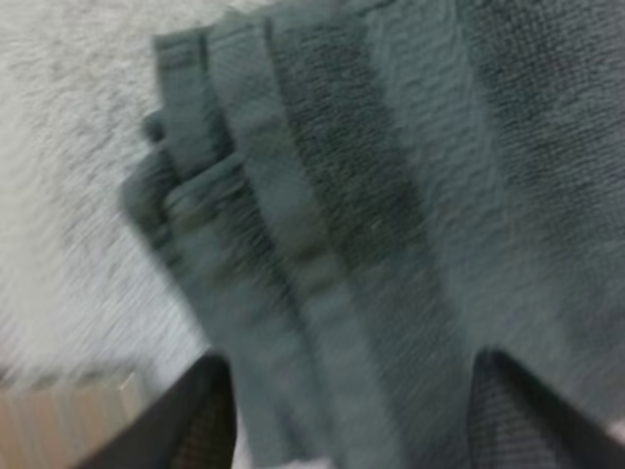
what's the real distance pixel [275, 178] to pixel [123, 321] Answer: 3.3 inches.
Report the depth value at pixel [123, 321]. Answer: 8.6 inches.
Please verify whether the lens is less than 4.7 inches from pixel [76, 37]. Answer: No.
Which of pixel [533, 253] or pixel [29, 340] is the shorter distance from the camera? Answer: Pixel [533, 253].
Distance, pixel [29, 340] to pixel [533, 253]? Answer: 7.2 inches.
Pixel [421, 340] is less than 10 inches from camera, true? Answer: Yes.
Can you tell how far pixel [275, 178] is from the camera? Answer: 7.1 inches.
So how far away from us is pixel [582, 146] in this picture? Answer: 7.2 inches.
